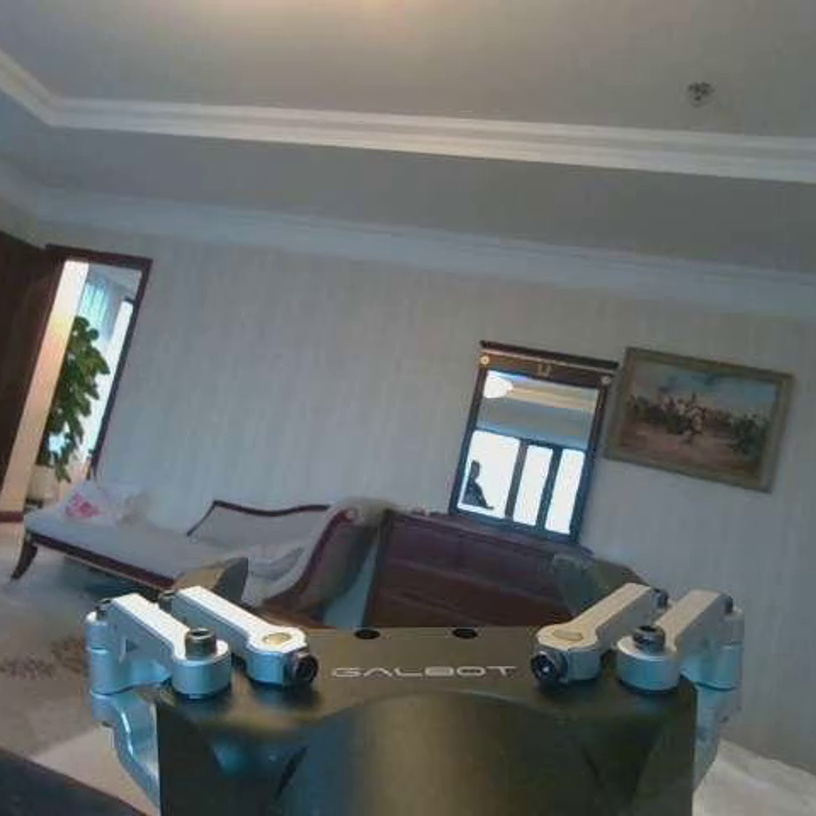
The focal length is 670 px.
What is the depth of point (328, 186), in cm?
361.7
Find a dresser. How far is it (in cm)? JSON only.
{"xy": [449, 570], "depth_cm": 317.2}
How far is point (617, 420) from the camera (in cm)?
350.7
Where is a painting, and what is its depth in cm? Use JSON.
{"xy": [694, 417], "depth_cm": 340.6}
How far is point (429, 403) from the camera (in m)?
3.81
